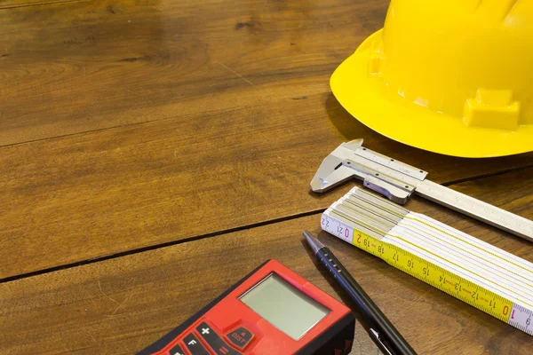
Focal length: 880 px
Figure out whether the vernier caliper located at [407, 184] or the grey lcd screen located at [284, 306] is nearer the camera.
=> The grey lcd screen.
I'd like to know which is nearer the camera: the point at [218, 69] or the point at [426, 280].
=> The point at [426, 280].
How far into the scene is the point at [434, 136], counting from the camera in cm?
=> 53.3 cm.
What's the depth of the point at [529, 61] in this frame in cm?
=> 51.0 cm.
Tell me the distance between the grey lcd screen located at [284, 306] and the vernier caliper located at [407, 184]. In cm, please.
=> 12.5 cm.
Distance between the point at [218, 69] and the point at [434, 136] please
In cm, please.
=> 18.6 cm.
